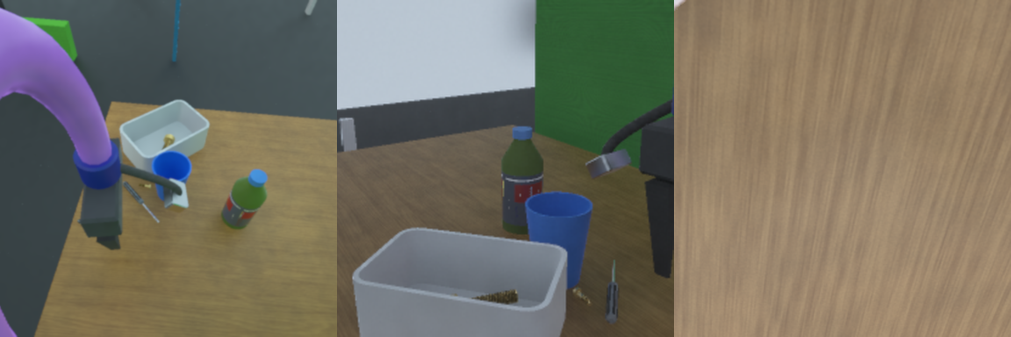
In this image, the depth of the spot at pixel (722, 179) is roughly 150 millimeters.
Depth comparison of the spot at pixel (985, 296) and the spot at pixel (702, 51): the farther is the spot at pixel (985, 296).
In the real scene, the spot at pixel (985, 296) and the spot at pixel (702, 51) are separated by 102 millimeters, point to point.
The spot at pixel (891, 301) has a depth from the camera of 171 millimeters.
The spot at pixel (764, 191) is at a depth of 152 millimeters.
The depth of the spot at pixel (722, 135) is 143 millimeters.
